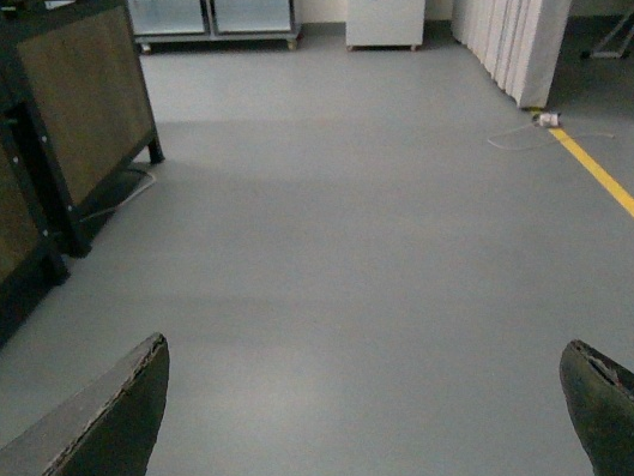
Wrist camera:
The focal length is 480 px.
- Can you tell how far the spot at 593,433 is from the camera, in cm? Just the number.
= 8.7
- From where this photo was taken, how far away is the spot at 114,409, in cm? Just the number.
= 7.6
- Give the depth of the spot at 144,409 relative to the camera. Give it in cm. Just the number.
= 8.6
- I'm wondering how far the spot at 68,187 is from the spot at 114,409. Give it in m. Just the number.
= 1.305
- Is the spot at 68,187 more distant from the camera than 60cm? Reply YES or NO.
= YES
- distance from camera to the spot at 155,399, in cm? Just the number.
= 9.0
